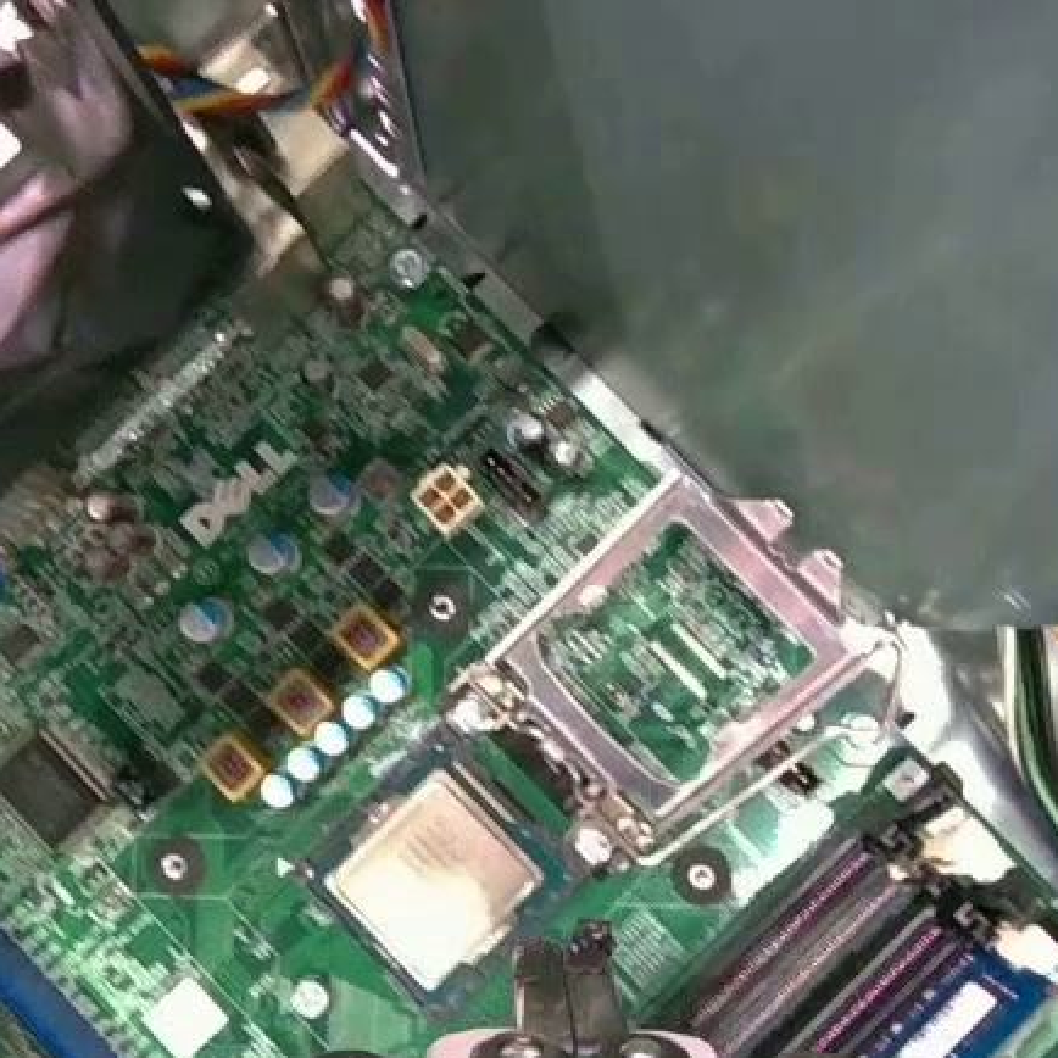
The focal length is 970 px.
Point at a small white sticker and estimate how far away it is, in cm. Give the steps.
Position in the image: (184, 1015)
Endpoints: (161, 1043), (209, 995)
Apparent size = √((209 - 161)² + (1043 - 995)²) = 68 px
Real size ≈ 1.4 cm
Distance = focal length × real size / apparent size = 970 × 1.4 / 68 = 20.0 cm
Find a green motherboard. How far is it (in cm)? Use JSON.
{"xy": [118, 671], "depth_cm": 19.6}
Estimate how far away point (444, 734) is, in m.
0.194
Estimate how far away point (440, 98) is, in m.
0.157
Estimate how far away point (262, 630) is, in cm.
19.6
